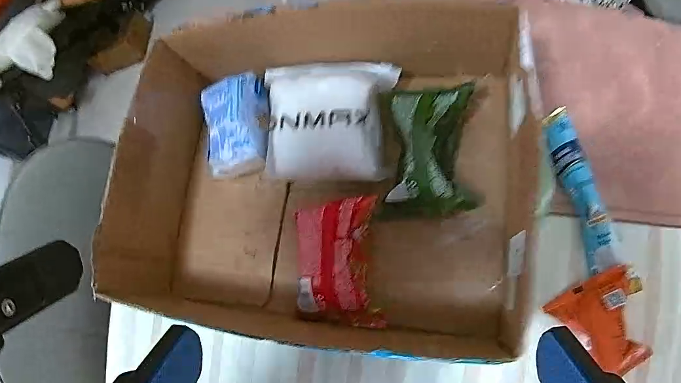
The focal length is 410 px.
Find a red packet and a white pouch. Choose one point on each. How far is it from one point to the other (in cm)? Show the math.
Red packet: at (335, 260), depth ≈ 30.6 cm
White pouch: at (322, 129), depth ≈ 32.4 cm
Difference in the image plane ≈ 10.5 cm
Depth difference = 32.4 − 30.6 = 1.8 cm
Total distance = √(difference in the image plane² + depth difference²) = √(10.5² + 1.8²) = 10.7 cm
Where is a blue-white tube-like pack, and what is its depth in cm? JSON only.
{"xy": [577, 188], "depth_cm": 31.5}
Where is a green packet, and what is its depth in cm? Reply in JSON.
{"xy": [430, 156], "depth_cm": 30.1}
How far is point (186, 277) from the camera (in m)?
0.378
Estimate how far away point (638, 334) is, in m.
0.287
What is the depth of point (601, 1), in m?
0.741
